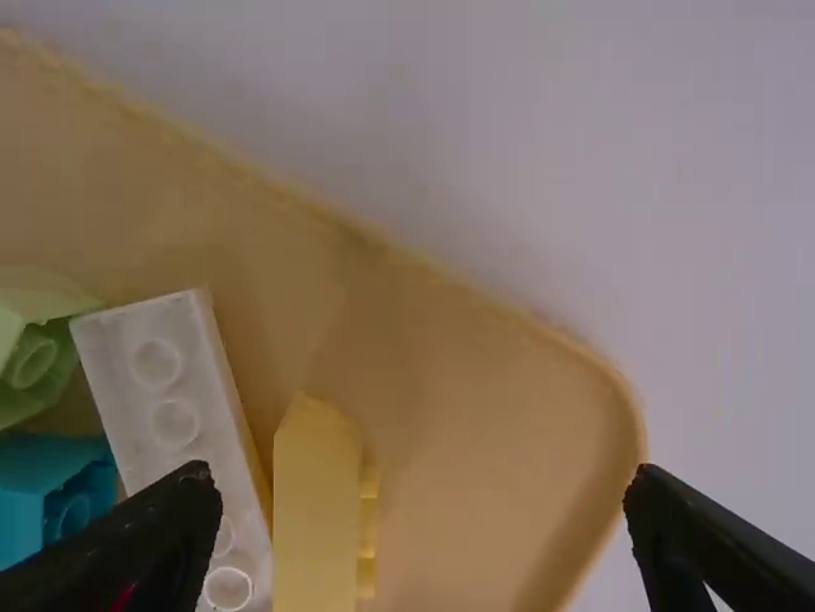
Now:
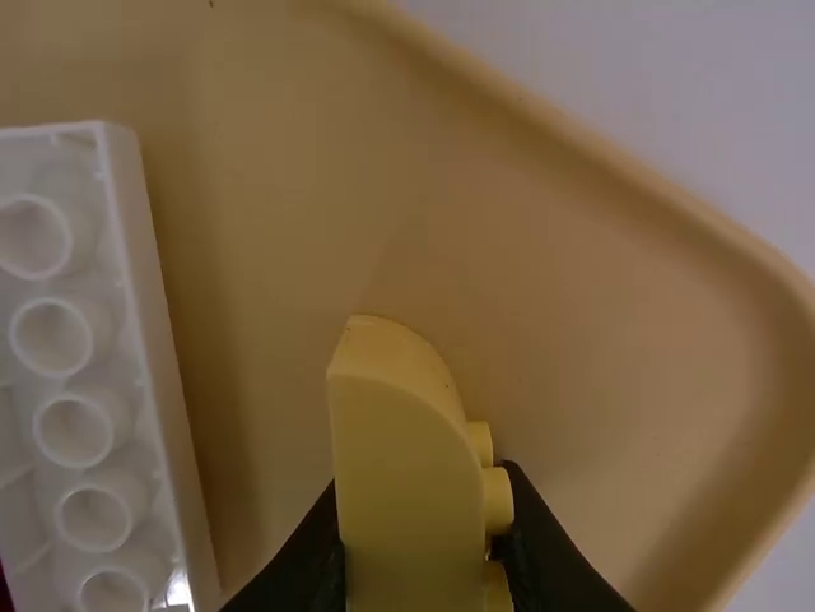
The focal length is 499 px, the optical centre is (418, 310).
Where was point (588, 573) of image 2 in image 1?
on the gripper
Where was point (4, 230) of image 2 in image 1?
[137, 357]
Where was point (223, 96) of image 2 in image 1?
[262, 259]
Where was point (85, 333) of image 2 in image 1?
[189, 416]
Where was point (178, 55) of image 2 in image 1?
[233, 237]
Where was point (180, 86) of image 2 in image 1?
[234, 255]
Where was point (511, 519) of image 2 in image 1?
on the gripper
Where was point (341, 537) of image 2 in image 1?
on the gripper
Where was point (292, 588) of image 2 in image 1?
on the gripper
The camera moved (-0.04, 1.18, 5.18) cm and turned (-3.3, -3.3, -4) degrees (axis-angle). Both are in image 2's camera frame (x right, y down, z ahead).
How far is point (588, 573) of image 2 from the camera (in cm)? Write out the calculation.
Same point in image 1: it moves with the camera, so can't triangulate
Depth ≈ 5.8 cm
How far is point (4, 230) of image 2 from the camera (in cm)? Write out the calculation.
Same point in image 1: (137, 357)
Lens distortion: small
With the camera's turn undone = (137, 357) rotated by (3.3, 3.3, 4) degrees = (173, 309)
Parallax in x = 173 - 4 = 169 px
Pixels from centre = 173 - 418 = -245 px
Depth = (focal length · move right - pixels from centre · move ahead) / parallax = (499 · (-0.04) - (-245) · 5.18) / 169 = (-19.96 - (-1269.1)) / 169 = 1249.14 / 169 = 7.4 cm
